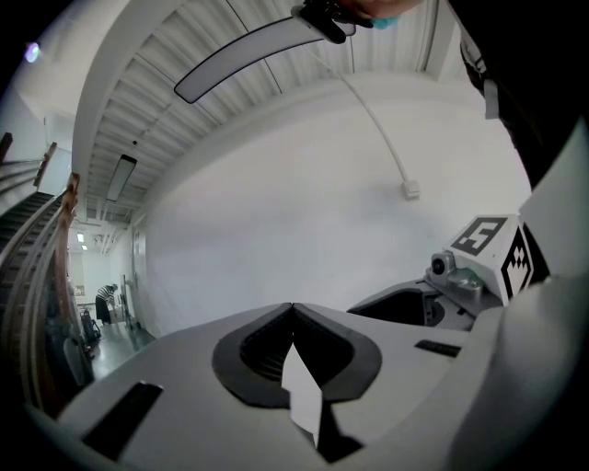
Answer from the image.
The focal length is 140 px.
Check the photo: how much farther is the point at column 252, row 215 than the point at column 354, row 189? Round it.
20 centimetres

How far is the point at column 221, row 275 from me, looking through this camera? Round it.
94 centimetres

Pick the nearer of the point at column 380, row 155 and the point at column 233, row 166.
the point at column 380, row 155

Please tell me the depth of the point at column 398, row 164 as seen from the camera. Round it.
61 centimetres

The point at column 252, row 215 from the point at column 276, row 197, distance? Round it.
20 centimetres

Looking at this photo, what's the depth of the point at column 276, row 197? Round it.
84 centimetres

